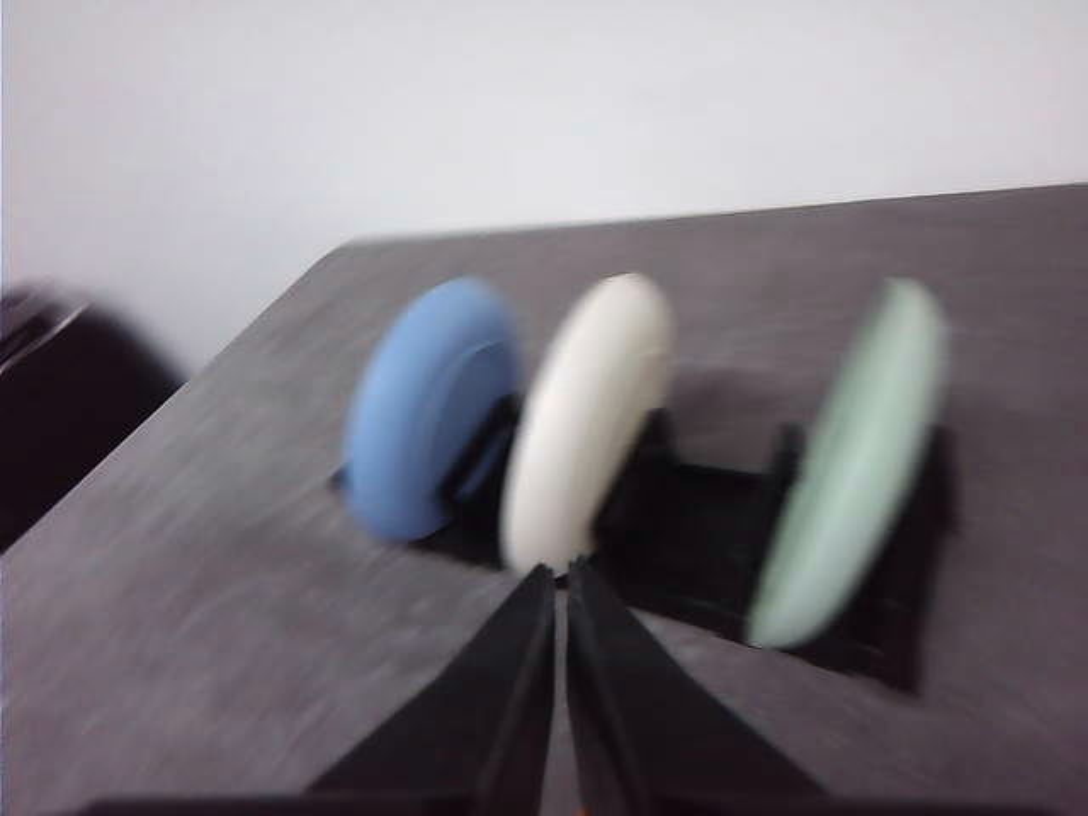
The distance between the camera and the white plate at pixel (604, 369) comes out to 41.1 centimetres.
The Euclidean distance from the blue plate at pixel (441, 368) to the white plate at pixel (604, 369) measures 12.5 centimetres.
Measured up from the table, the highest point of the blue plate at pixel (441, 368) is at 18.6 centimetres.
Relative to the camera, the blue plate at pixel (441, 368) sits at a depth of 48.7 centimetres.
